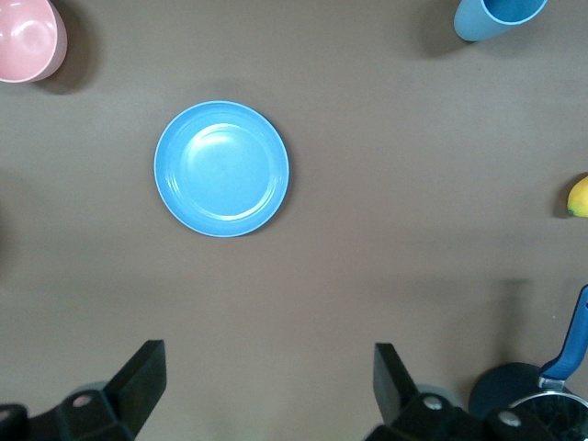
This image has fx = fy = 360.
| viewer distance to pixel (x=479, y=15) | 42.8 cm |
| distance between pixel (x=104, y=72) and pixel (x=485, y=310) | 70.2 cm |
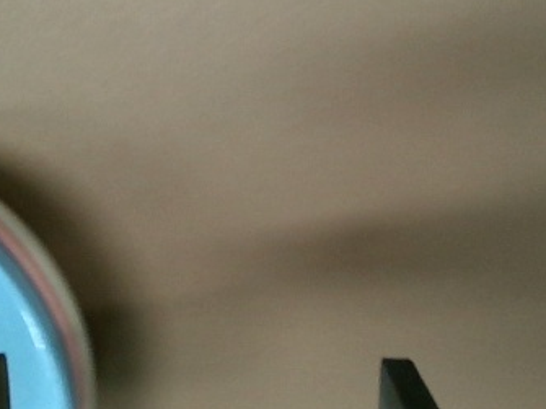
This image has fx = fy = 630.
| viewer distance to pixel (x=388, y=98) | 22.9 cm |
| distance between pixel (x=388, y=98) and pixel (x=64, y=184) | 13.8 cm |
